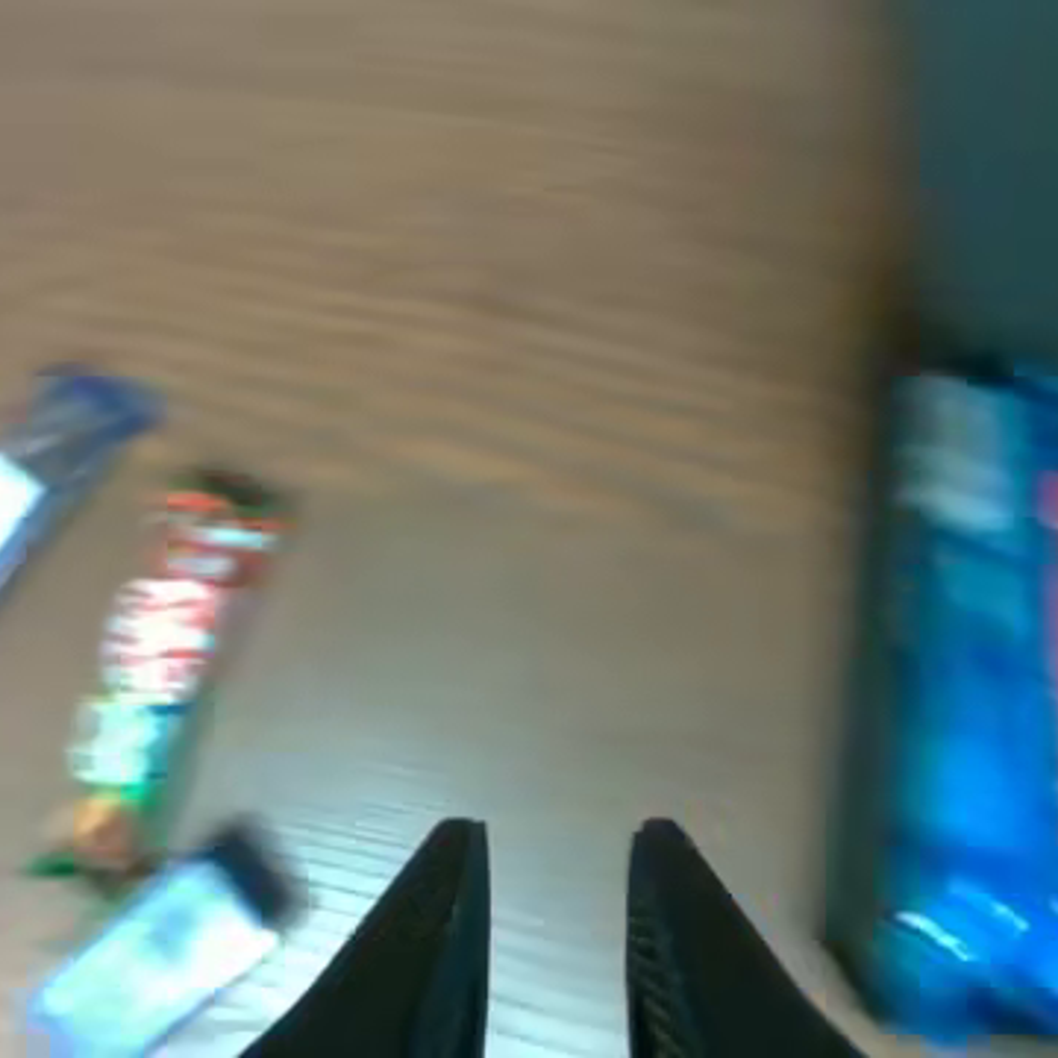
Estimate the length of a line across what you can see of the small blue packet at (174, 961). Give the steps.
True size ≈ 4.1 cm
Opposite edges: (125, 902), (207, 1002)
Size in the image = √((207 − 125)² + (1002 − 902)²) = 129 px
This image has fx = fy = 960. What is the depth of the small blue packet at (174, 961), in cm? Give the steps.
Depth = focal length × true size / size in the image = 960 × 4.1 / 129 = 30.5 cm
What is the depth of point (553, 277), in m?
0.34
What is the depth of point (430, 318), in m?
0.34
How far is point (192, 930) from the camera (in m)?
0.30
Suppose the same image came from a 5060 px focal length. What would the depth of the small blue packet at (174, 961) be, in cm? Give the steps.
Depth = focal length × true size / size in the image = 5060 × 4.1 / 129 = 160.8 cm
